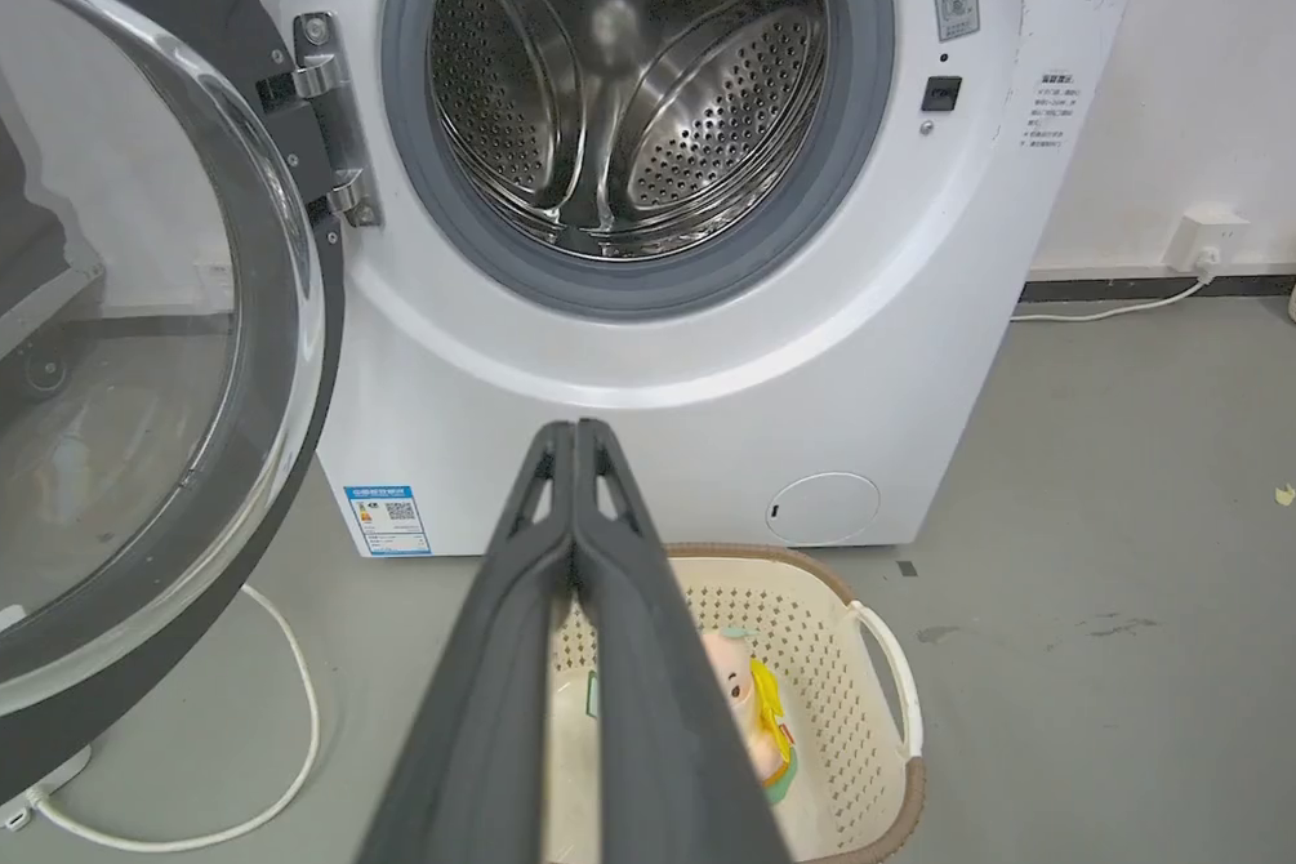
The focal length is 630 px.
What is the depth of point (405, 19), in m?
0.40
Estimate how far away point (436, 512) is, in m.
0.65
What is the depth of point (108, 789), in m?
0.55
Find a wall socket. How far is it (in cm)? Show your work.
Position in the image: (1212, 228)
Edge pixels: (1192, 272), (1222, 208)
Apparent size = sqrt((1222 - 1192)^2 + (272 - 208)^2) = 71 px
Physical size: about 11.6 cm
Depth = focal length * physical size / apparent size = 630 * 11.6 / 71 = 102.9 cm
